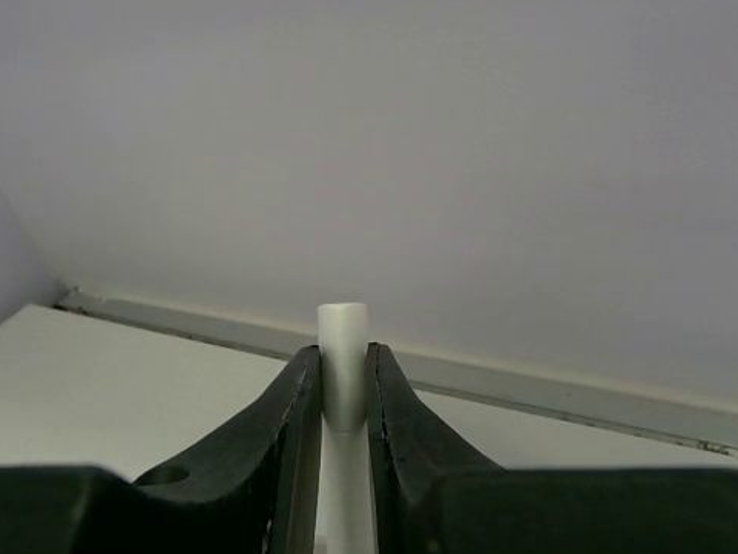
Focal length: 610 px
The photo places the spot at column 473, row 293 at a depth of 36 cm.
The spot at column 433, row 266 lies at roughly 36 cm from the camera.
Looking at the spot at column 574, row 356 and the spot at column 246, row 430, what sits nearer the lens is the spot at column 246, row 430.
The distance between the lens and the spot at column 396, row 413 is 10 cm.
Depth comparison of the spot at column 141, row 22 and the spot at column 407, row 329: the farther is the spot at column 407, row 329.
